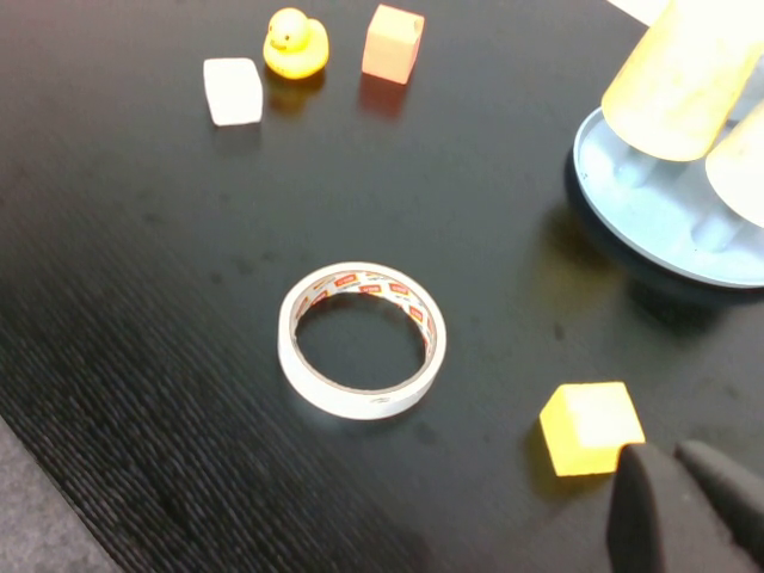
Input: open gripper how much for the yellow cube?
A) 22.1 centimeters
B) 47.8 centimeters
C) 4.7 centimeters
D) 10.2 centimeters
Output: C
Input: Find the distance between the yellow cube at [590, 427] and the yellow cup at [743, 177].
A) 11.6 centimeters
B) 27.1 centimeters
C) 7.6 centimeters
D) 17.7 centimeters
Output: D
